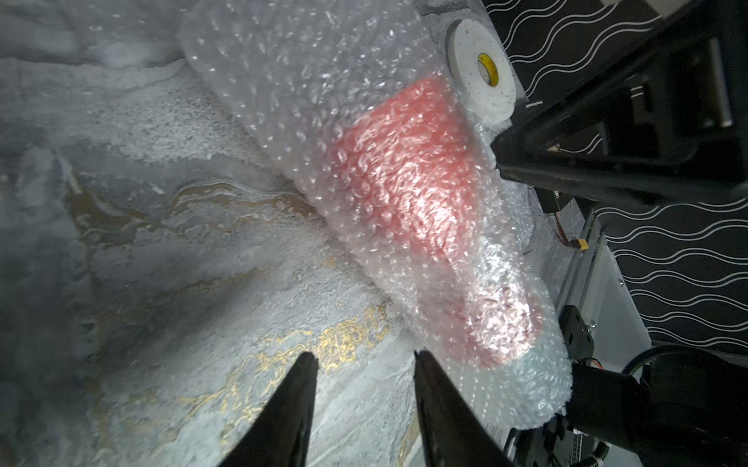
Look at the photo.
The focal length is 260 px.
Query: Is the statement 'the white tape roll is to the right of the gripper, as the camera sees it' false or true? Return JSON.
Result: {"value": "true"}
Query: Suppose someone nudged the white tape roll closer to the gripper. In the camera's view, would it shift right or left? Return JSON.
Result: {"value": "left"}
